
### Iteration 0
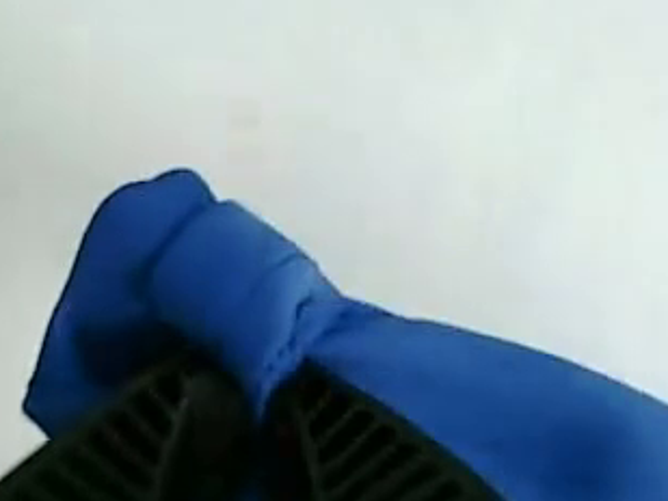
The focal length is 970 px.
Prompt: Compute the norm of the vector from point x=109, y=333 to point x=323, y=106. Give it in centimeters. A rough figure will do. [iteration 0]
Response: ~31 cm.

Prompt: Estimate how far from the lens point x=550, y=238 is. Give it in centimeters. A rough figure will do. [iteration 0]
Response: ~42 cm.


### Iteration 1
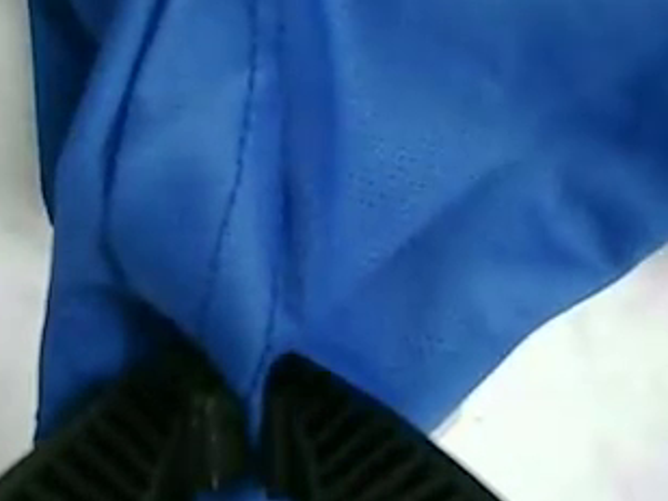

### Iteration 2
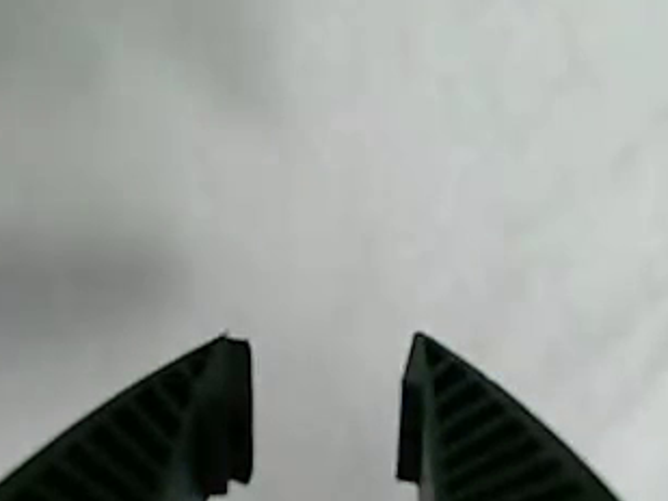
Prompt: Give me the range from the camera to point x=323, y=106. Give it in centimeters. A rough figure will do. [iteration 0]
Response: ~44 cm.


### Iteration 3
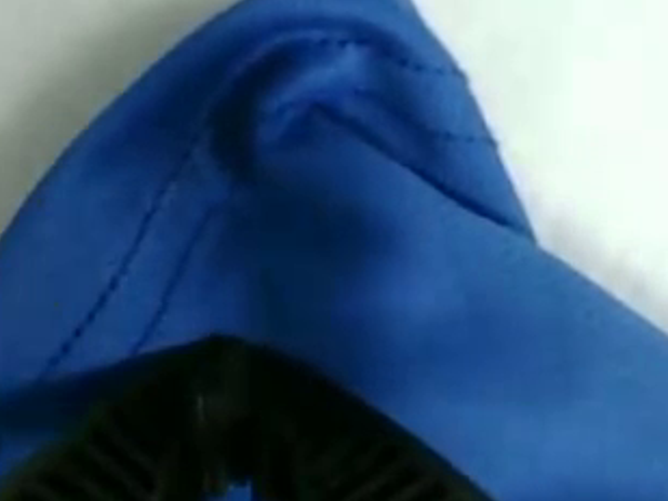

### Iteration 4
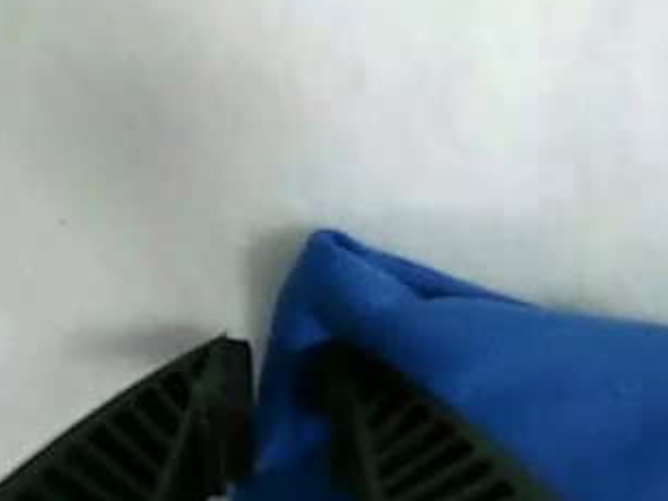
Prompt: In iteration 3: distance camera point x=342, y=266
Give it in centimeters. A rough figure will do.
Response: ~12 cm.

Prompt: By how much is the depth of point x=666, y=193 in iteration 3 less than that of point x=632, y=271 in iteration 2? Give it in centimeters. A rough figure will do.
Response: 4 cm.


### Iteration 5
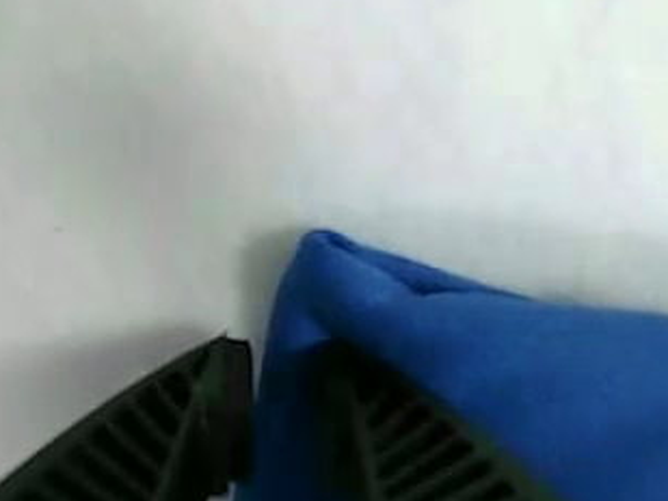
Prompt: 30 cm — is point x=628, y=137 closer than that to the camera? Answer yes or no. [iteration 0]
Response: No.

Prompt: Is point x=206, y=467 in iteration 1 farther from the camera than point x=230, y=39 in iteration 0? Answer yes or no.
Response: No.

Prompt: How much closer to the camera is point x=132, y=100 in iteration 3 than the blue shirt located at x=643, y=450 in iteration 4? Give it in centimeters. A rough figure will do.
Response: 2 cm.

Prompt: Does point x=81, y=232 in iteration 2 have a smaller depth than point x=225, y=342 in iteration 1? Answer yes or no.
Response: No.

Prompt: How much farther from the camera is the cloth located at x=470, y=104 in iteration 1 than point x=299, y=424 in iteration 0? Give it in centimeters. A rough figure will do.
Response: 5 cm.

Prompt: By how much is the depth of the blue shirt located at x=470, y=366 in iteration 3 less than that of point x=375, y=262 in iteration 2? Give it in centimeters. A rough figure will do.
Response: 4 cm.

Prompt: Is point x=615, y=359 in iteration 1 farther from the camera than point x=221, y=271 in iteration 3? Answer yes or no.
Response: Yes.

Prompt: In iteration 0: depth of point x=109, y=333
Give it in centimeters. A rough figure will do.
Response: ~14 cm.

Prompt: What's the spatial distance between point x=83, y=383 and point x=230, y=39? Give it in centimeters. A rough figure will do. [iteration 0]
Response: ~34 cm.

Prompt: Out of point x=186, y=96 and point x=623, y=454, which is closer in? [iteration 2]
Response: Point x=186, y=96.

